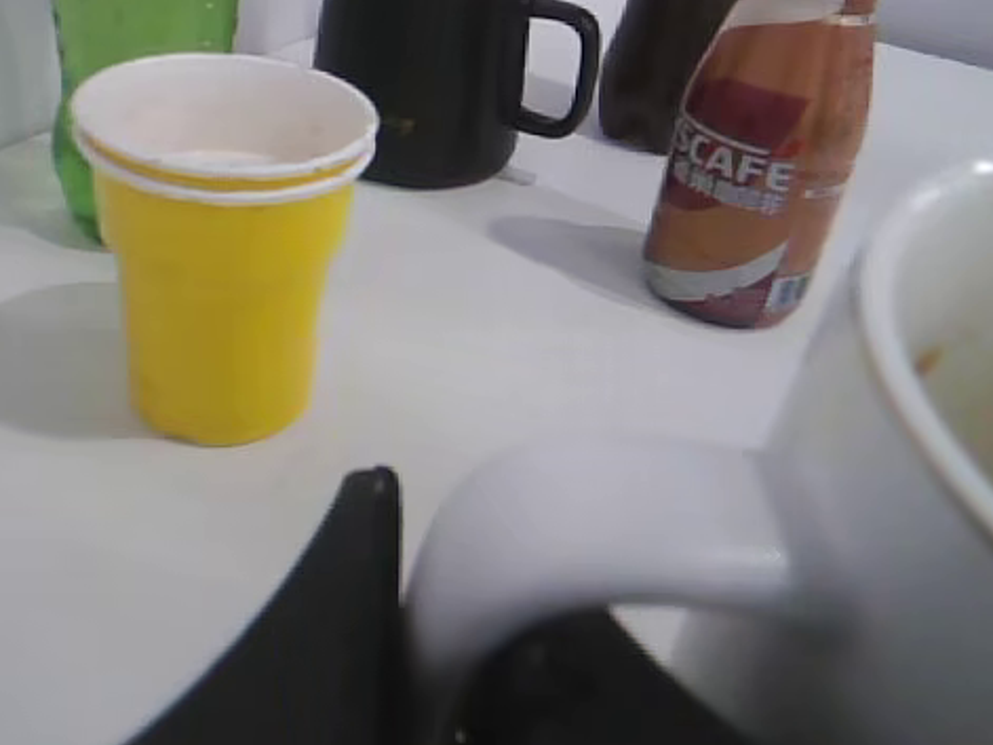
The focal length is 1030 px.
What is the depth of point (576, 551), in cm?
7.7
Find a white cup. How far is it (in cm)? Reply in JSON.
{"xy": [875, 579], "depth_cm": 7.3}
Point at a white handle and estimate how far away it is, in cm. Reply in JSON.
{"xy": [557, 530], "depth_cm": 7.8}
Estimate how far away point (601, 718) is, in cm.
7.1
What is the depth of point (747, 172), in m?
0.31
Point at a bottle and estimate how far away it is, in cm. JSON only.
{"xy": [768, 136], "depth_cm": 30.4}
